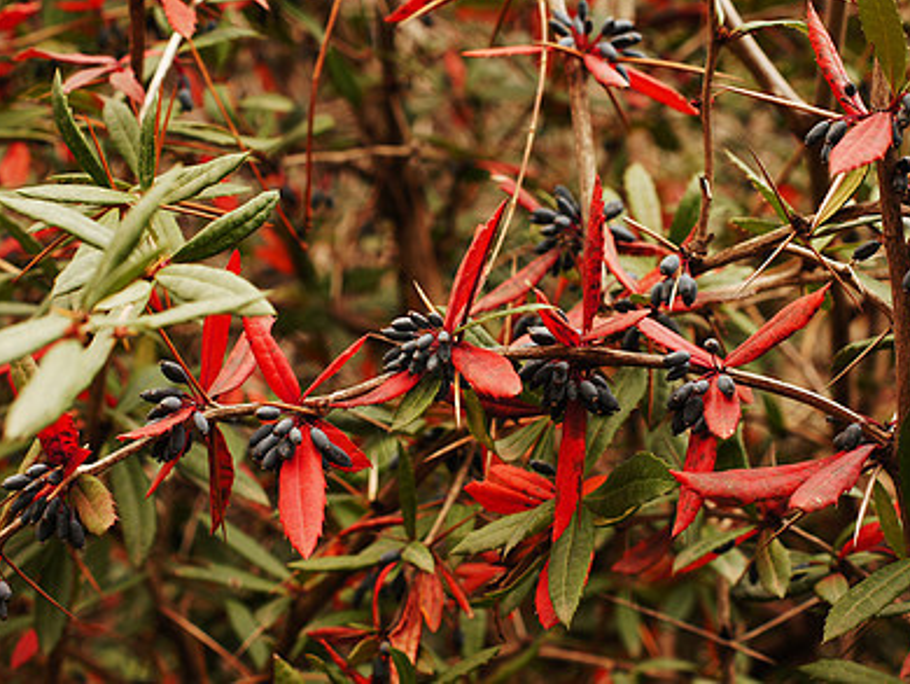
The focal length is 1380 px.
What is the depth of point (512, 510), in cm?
38.5
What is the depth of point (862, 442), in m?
0.357
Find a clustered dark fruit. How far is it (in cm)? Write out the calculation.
Location: (171, 407)
Edge pixels: (169, 360), (176, 458)
Size in pixels = √((176 − 169)² + (458 − 360)²) = 98 px
Actual size ≈ 2.4 cm
Distance = focal length × actual size / size in pixels = 1380 × 2.4 / 98 = 33.8 cm
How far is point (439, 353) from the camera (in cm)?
34.9
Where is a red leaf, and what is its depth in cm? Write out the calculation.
Location: (750, 482)
Edge pixels: (682, 484), (829, 461)
Size in pixels = √((829 − 682)² + (484 − 461)²) = 149 px
Actual size ≈ 3.7 cm
Distance = focal length × actual size / size in pixels = 1380 × 3.7 / 149 = 34.3 cm
